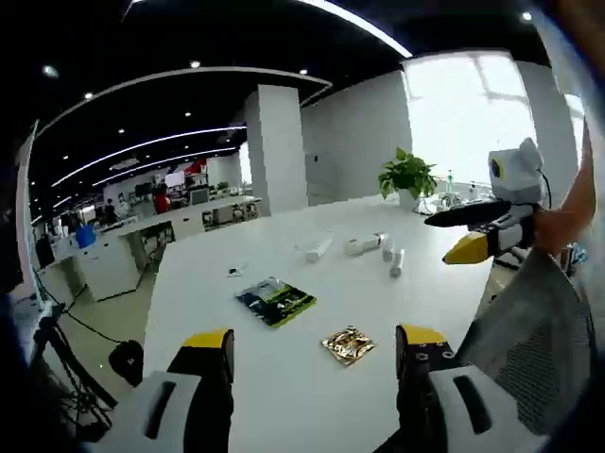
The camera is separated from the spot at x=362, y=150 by 303.8 cm.
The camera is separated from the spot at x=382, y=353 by 24.9 cm.
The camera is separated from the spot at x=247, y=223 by 106.6 cm.
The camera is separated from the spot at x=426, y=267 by 51.5 cm.
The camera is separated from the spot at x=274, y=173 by 271.7 cm.
